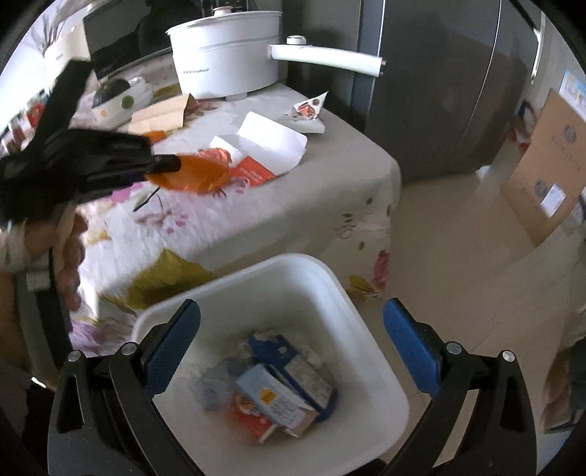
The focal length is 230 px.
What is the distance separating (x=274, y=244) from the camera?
222 millimetres

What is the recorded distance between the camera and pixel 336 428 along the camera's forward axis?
0.729 feet

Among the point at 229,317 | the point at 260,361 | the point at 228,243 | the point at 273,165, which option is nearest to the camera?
the point at 228,243

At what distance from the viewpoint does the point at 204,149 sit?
259 mm

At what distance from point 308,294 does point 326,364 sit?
0.19 m

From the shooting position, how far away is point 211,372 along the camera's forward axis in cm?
28.3

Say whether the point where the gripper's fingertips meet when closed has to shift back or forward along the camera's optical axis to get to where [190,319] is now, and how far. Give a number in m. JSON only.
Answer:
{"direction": "back", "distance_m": 0.034}

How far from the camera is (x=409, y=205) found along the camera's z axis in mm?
610

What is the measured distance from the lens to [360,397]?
9.30 inches

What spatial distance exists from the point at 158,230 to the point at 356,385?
0.29m

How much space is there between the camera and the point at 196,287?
0.21 metres

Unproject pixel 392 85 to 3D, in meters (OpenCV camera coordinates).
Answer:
(0.196, -0.302, 0.337)

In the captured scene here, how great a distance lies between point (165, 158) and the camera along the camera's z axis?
0.17 metres

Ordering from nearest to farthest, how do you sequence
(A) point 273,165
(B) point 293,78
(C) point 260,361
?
(A) point 273,165
(C) point 260,361
(B) point 293,78

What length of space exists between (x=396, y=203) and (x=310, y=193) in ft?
0.45

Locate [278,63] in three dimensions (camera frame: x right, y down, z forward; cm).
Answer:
(-2.9, -35.2, 35.2)

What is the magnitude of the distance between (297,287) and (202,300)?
11.1cm

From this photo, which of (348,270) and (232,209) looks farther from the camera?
(348,270)

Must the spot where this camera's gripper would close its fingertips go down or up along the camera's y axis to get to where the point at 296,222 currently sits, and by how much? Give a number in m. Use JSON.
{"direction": "up", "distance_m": 0.052}

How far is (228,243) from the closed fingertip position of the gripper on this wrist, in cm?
8.9

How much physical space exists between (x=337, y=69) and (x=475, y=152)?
2.071ft

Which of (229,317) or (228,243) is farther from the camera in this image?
(229,317)

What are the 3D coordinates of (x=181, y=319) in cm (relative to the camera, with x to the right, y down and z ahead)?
(-4.9, 3.5, 8.6)

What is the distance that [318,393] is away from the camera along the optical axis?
0.29 meters

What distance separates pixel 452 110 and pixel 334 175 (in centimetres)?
51.3

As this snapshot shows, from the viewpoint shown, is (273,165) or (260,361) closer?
(273,165)

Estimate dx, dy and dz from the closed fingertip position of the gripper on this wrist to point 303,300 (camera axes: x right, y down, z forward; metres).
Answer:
(0.013, 0.043, 0.159)
